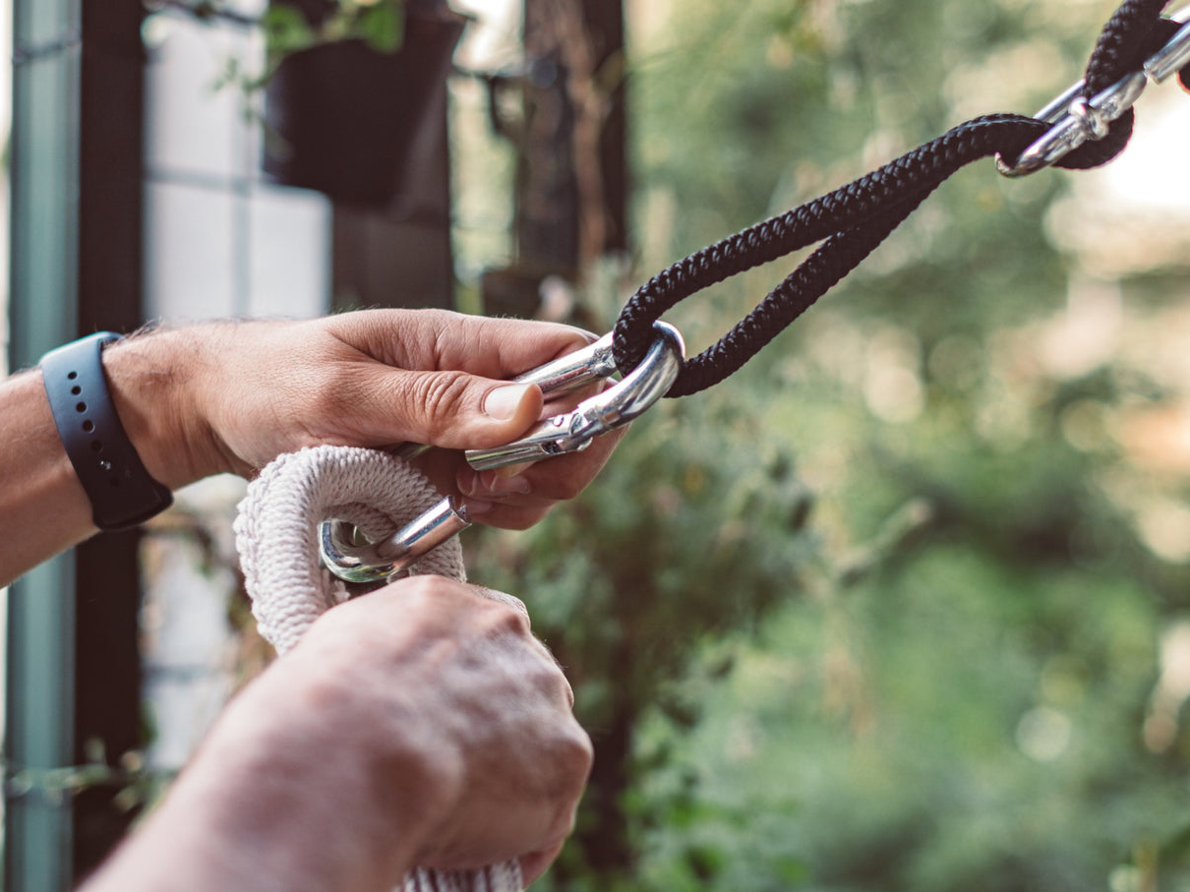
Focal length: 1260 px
Prompt: Give me the depth of the black watch strap located at (98, 436). [centimeters]
Response: about 43.7cm

Prompt: Is point (162, 410) further back in the scene than the stainless steel loop located at (520, 451)?
Response: yep

Prompt: Find the depth of point (1097, 102). [centimeters]
Response: about 30.6cm

Prompt: Estimate how far from the lens point (1013, 156) is. [centimeters]
Response: about 31.9cm

Prompt: Give me the range from the camera to point (490, 688). [centimeters]
Response: about 29.9cm

Prompt: What's the spatial distance between the stainless steel loop located at (520, 451) and the black watch strap located at (98, 436)? [centimeters]
Response: about 17.3cm

